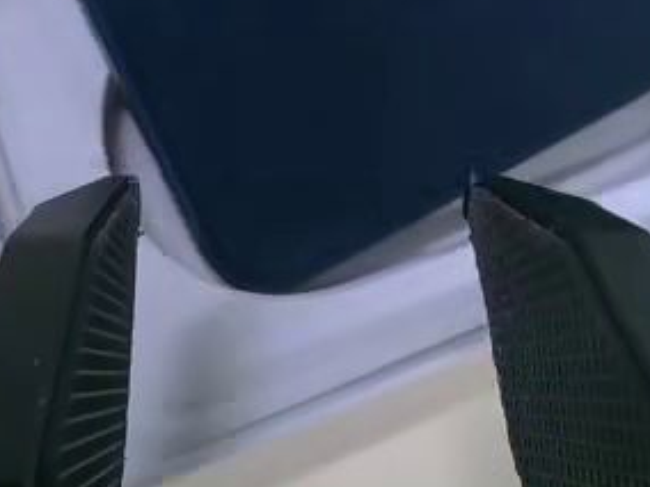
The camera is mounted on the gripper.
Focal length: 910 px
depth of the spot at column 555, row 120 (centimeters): 15.7
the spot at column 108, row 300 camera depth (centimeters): 7.9
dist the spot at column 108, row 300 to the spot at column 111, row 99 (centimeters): 6.8
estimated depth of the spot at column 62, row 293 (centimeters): 7.0
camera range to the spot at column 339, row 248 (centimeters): 14.2
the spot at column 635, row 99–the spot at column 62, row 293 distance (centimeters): 12.5
